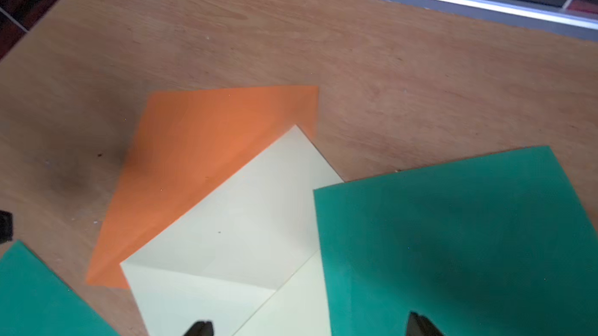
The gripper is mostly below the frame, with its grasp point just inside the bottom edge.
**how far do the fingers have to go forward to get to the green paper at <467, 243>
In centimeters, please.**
10.3 centimeters.

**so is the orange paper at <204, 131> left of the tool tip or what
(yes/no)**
Yes.

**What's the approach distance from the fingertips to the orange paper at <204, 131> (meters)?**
0.211 meters.

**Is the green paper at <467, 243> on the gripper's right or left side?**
Right.

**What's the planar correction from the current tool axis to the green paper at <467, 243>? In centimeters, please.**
11.8 centimeters right; 4.9 centimeters down.

